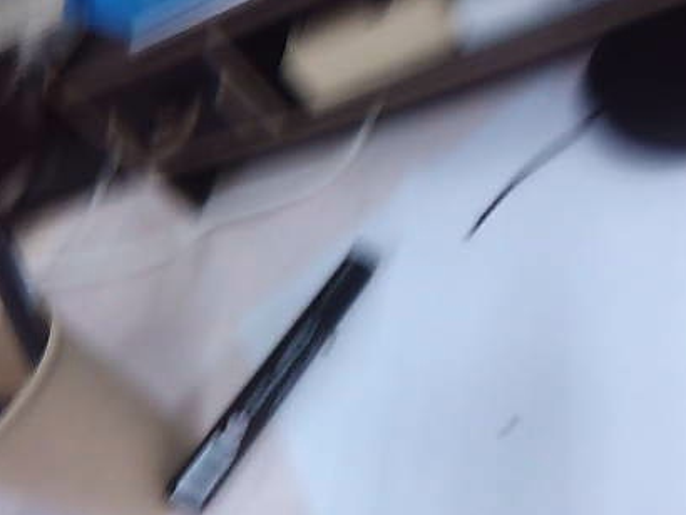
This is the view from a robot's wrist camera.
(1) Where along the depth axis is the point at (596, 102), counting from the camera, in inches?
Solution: Depth: 12.9 in.
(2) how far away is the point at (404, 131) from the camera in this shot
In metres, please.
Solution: Looks like 0.429 m.
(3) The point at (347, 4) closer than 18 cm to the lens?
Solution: no
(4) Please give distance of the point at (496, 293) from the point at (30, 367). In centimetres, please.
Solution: Approximately 17.9 cm.
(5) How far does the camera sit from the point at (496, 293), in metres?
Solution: The camera is 0.311 m from the point at (496, 293).
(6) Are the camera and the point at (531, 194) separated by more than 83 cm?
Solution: no
